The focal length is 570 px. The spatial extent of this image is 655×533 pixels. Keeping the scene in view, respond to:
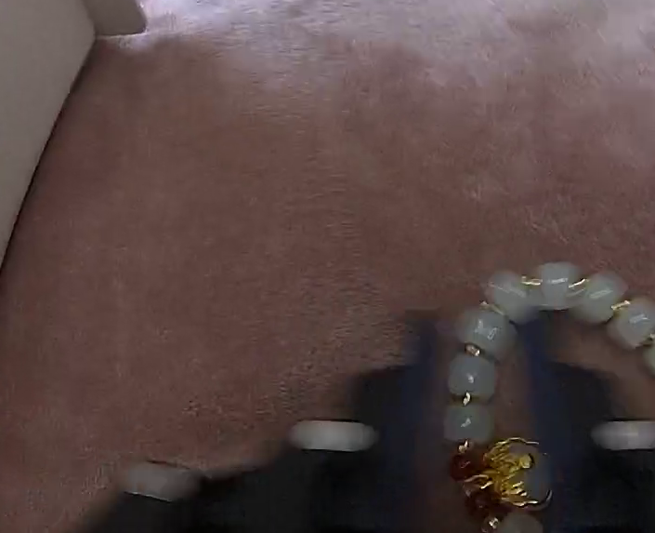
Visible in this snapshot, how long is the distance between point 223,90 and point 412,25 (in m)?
0.055

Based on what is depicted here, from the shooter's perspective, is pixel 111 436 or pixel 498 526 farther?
pixel 111 436

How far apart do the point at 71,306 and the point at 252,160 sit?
0.058 metres

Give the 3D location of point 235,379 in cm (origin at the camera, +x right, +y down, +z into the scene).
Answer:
(-1.9, 2.3, 11.5)

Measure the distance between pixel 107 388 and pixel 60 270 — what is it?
0.035 metres

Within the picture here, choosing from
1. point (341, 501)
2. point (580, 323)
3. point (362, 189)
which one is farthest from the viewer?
point (362, 189)

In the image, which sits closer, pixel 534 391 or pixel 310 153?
pixel 534 391

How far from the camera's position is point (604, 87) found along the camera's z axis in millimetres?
123

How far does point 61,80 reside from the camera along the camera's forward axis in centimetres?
15.7

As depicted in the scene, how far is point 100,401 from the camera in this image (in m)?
0.119

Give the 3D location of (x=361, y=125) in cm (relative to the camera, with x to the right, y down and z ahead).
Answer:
(0.8, -3.3, 13.3)

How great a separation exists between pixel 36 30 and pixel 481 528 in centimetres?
16.4

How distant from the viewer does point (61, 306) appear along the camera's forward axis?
132 mm

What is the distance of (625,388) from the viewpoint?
9.8cm

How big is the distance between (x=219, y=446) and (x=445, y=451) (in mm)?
44

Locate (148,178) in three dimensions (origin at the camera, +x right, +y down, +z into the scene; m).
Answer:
(-0.047, -0.021, 0.142)

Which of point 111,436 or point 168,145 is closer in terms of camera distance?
point 111,436

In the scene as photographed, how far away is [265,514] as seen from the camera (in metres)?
0.070

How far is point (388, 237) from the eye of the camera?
120 millimetres

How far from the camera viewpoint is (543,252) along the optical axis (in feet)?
0.363

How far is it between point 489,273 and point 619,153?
4.3 centimetres

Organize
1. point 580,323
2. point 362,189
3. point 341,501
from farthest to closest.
point 362,189 > point 580,323 > point 341,501

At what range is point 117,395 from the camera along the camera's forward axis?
0.390 ft
